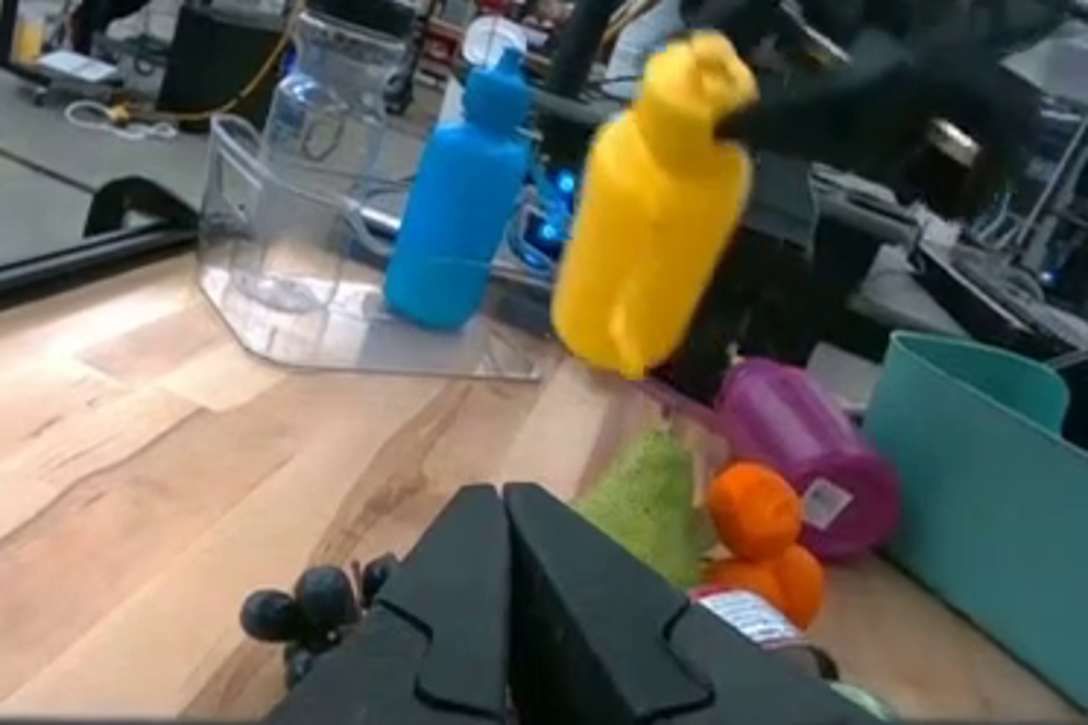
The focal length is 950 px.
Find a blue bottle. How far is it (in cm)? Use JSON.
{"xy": [472, 173], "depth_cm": 62.3}
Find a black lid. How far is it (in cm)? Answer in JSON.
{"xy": [381, 13], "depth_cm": 56.4}
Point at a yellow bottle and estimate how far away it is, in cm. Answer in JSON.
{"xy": [665, 179], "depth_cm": 38.4}
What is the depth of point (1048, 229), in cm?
414.0
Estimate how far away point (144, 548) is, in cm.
35.7
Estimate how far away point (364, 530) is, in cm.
41.3
